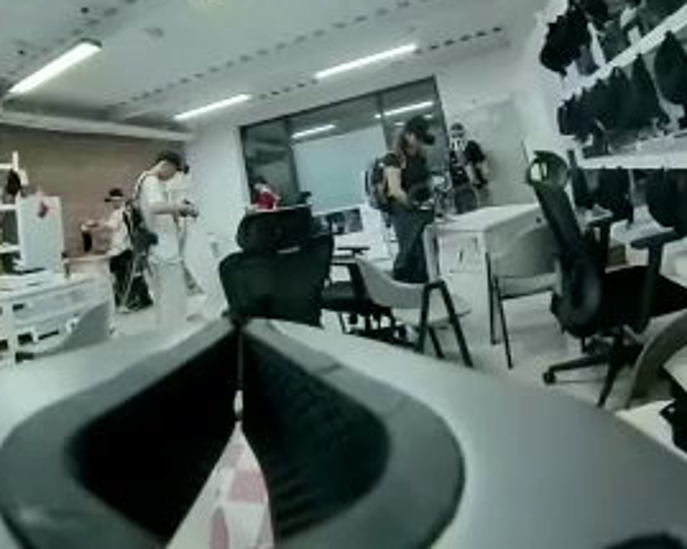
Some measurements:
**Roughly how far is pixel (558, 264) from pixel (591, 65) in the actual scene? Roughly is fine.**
1.1 m

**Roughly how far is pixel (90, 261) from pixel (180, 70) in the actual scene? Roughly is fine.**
2.7 m

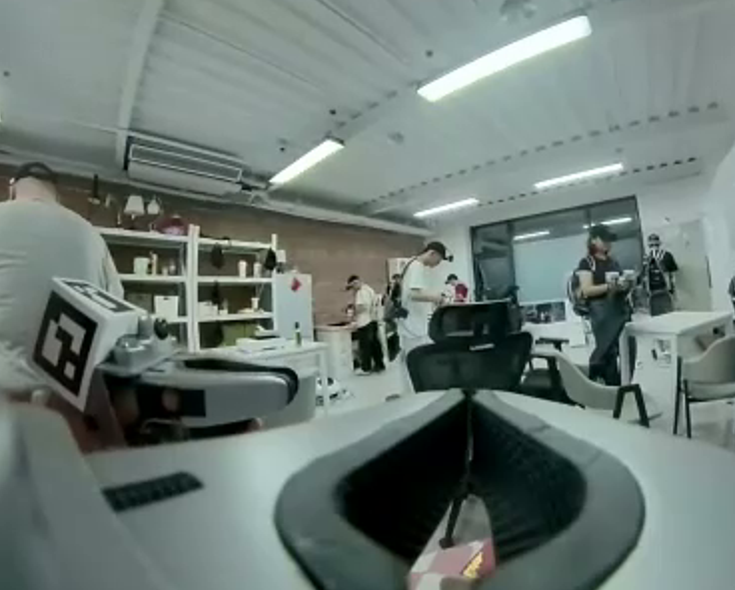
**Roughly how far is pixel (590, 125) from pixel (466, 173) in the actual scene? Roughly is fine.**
1.9 m

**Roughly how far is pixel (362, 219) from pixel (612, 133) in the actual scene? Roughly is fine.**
3.9 m

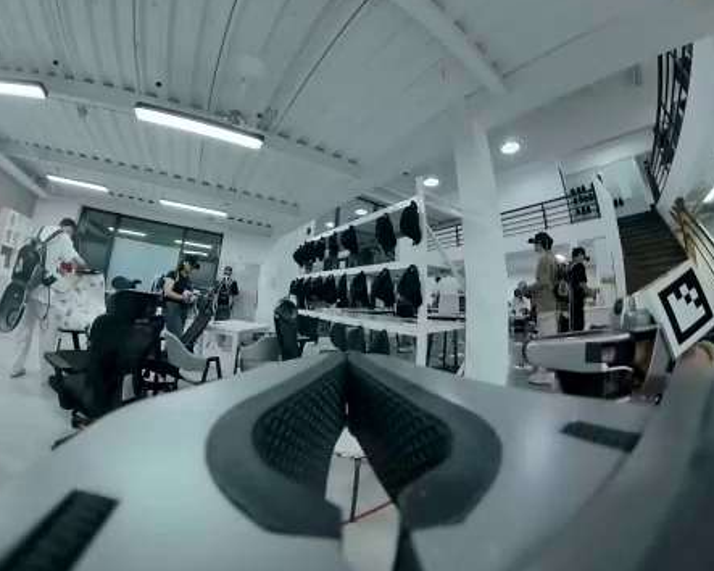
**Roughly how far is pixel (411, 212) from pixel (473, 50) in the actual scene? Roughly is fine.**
1.2 m

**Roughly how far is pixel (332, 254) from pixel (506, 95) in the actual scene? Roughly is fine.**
2.0 m

